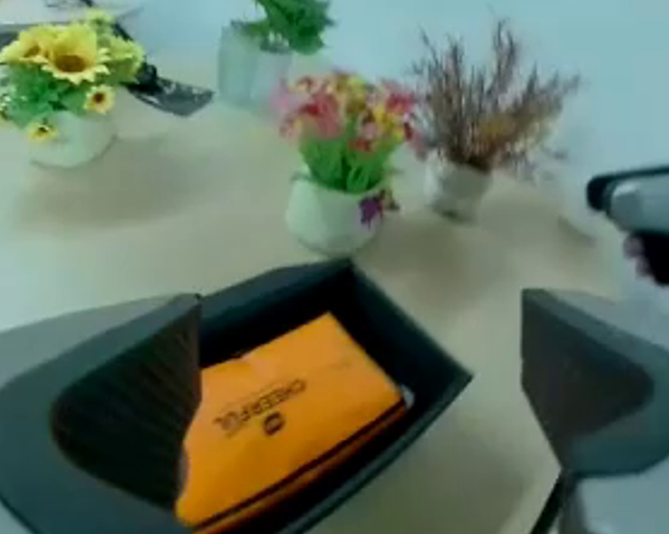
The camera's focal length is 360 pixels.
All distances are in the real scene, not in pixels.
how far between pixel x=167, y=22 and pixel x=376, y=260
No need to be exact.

About 89 in

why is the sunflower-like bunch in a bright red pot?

it isn't, that pot is white

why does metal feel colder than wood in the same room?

metal conducts heat away from your skin faster than wood does.

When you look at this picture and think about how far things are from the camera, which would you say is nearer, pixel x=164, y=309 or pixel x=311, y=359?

Pixel x=164, y=309

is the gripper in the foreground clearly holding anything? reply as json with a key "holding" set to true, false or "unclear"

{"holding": "unclear"}

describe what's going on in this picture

a gripper with dark jaws is reaching over a pale table, where an open black box holds an orange package. behind it are several potted plants and flowers, some colorful and one looking dry and brownish. part of another device or gripper shows at the right edge.

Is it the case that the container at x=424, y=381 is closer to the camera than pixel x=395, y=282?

Yes

